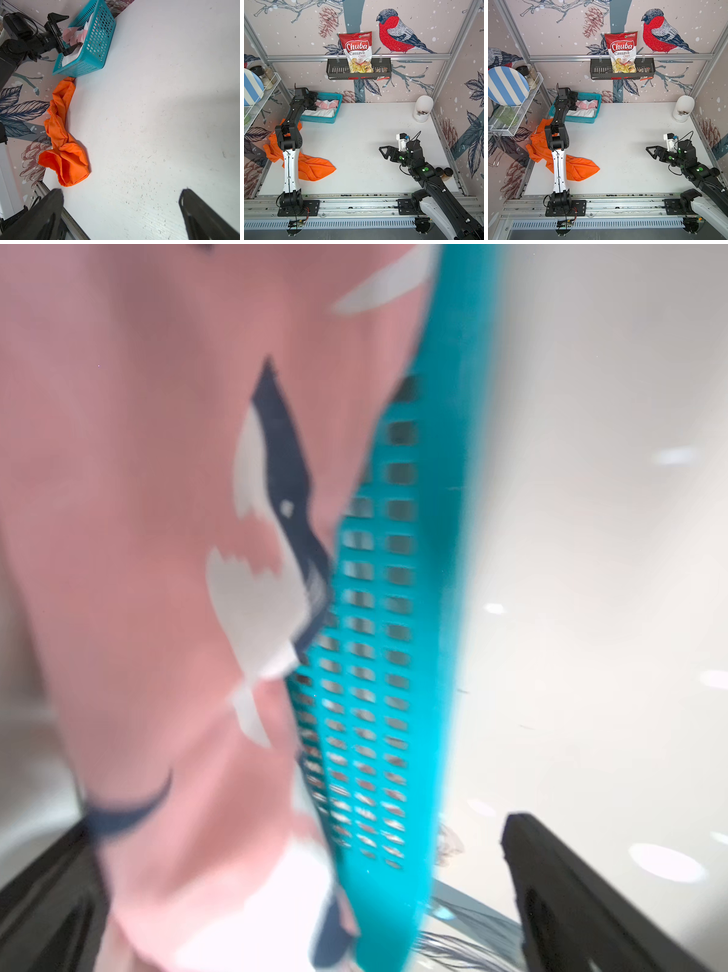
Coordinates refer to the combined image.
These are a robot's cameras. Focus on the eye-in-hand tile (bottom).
What distance lies between the teal basket at x=418, y=622 and the tips of the gripper in centimeters? -> 6.9
